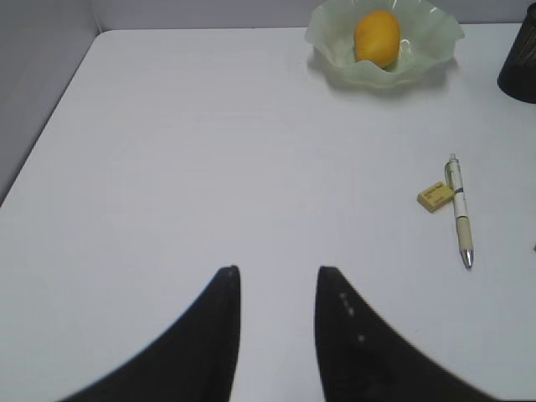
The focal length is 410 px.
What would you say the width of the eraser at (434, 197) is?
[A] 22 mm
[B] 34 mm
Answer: [A]
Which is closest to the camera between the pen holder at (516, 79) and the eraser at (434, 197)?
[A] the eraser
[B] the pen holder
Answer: [A]
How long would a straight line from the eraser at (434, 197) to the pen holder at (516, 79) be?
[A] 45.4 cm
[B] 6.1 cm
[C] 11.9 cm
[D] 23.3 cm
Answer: [D]
